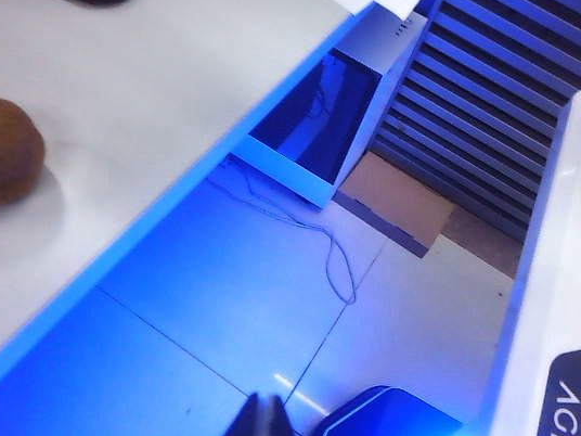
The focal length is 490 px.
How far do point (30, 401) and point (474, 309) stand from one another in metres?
0.893

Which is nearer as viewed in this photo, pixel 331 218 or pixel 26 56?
pixel 26 56

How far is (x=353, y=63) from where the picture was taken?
0.827 m

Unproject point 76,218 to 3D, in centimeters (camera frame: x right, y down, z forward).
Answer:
(-11.7, 0.0, 27.8)

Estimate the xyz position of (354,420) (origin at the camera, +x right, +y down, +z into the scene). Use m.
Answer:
(0.111, 0.347, 0.854)

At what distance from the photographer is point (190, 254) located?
41.63 inches

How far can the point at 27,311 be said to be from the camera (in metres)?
0.248

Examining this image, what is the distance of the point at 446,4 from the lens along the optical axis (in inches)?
36.19

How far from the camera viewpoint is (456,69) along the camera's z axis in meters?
1.002

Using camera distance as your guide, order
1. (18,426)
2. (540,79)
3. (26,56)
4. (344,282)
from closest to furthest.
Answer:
(26,56), (18,426), (540,79), (344,282)

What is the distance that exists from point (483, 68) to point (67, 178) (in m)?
0.894

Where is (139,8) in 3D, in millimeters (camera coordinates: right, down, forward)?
(-114, -159, 376)

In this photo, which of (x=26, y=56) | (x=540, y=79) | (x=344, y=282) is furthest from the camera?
(x=344, y=282)

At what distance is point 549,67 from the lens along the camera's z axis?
917 mm

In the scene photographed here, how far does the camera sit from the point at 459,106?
1.057 meters

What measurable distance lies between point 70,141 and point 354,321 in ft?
2.723

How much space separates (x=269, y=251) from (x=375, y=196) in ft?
0.985

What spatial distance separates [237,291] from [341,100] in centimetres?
44.0

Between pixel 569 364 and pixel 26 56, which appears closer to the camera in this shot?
pixel 569 364

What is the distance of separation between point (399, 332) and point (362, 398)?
0.190 metres

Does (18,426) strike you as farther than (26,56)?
Yes

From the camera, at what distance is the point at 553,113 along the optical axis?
3.154 feet

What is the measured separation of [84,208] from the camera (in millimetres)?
282
